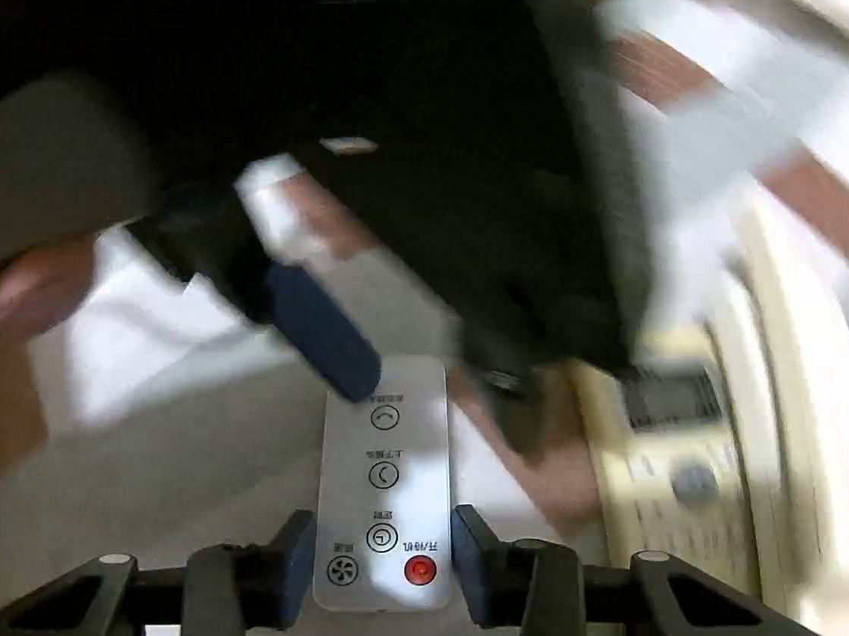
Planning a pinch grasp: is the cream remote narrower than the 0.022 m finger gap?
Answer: no
